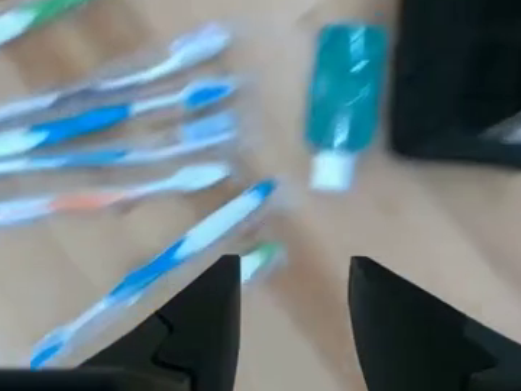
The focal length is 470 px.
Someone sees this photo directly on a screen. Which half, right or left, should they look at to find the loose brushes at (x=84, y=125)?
left
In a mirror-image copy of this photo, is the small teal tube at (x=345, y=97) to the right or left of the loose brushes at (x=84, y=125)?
left
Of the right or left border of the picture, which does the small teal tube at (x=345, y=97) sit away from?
left
